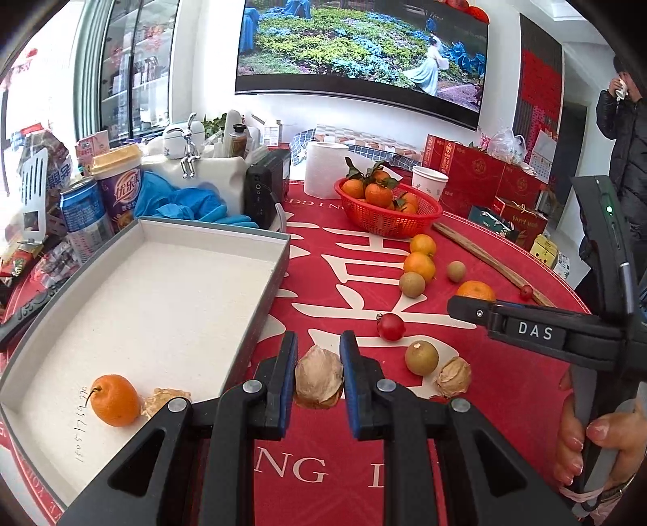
From this vantage point, how far off is point (136, 320)? [cm] Roughly is fine. Number only. 17
Find the distance between point (524, 343) and the camera. [cm] Roughly is fine. Number only. 9
Point (431, 277) farther than point (318, 361) by? [cm] Roughly is fine. Number only. 15
Point (218, 333) and point (293, 350): which one is nearer to the camera? point (293, 350)
Tell me the distance from the viewpoint to point (325, 293). [cm] Roughly is fine. Number only. 24
